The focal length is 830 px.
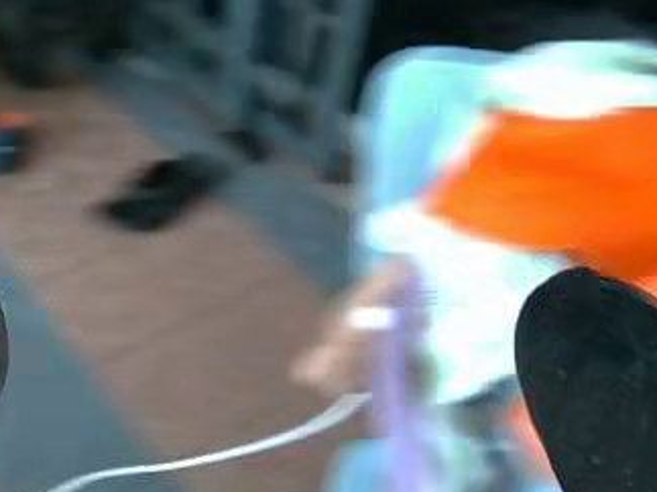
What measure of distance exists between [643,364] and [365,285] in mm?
339

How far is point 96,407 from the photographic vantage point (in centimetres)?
96.6

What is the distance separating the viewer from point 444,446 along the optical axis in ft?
1.024

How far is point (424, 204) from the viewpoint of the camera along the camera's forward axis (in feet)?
1.146

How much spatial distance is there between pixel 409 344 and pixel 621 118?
0.118m

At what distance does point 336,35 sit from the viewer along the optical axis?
1.176 metres

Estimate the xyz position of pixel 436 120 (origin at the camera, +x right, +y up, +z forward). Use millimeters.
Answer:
(61, 72, 495)

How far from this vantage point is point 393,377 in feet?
1.162

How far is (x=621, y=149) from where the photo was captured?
12.12 inches

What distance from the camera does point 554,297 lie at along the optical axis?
10.2cm

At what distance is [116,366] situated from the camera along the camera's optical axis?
1012mm

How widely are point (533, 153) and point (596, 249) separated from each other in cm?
4.9

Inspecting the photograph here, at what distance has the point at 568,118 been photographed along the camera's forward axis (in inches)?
12.98

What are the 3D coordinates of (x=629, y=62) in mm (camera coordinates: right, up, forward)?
(120, 74, 353)

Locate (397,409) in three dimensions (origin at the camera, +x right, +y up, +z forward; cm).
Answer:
(2.8, -6.7, 34.2)

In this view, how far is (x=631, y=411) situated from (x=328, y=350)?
0.400 metres
